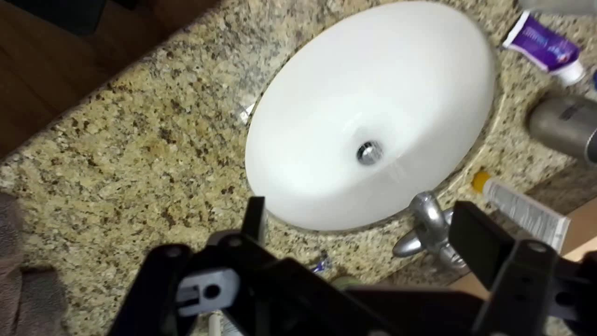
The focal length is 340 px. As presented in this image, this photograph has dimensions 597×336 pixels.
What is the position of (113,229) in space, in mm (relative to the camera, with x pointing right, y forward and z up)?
(-269, 498, -87)

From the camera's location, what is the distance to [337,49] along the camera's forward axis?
1.494 ft

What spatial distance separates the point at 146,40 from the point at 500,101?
3.564 feet

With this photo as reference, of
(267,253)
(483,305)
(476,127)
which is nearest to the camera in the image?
(483,305)

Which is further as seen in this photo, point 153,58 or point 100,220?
point 100,220

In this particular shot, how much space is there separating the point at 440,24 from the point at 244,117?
0.973 feet

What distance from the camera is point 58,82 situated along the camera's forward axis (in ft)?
3.848

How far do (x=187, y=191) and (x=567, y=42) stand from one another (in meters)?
0.581

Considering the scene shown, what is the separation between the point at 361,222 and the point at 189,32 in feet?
1.321

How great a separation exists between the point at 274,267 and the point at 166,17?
1245mm

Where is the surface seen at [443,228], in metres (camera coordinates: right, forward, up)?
(0.233, 0.549, -0.095)

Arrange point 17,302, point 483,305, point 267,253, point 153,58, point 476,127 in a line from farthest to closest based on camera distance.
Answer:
point 476,127
point 17,302
point 153,58
point 267,253
point 483,305

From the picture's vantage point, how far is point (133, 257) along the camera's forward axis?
0.526m

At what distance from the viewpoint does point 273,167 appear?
0.515m

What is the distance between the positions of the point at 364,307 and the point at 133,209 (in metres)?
0.485

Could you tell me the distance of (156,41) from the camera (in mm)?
1162

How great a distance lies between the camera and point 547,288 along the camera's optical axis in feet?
0.289

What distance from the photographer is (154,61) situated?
41.6 cm

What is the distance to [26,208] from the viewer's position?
1.500 ft

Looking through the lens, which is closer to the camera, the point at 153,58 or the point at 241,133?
the point at 153,58

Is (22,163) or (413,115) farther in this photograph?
(413,115)

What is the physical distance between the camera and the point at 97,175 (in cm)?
46.0

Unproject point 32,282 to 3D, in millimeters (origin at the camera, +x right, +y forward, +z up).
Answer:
(-365, 471, -155)
